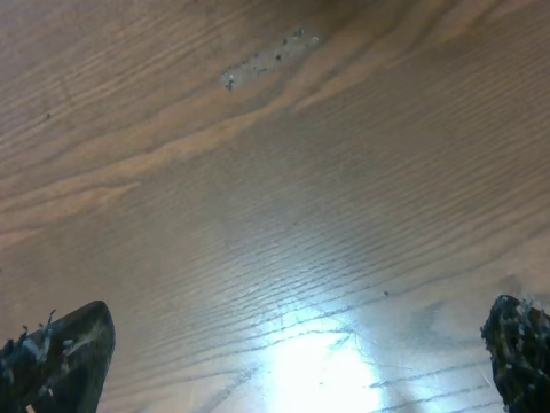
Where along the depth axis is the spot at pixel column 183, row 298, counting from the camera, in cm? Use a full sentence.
From the lens, the spot at pixel column 183, row 298 is about 32.2 cm away.
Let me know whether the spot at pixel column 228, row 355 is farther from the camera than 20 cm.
yes
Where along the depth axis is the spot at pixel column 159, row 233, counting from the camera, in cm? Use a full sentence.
The spot at pixel column 159, row 233 is at a depth of 31.9 cm.
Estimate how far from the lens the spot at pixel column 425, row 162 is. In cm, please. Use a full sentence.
Relative to the camera, the spot at pixel column 425, row 162 sits at a depth of 27.6 cm.
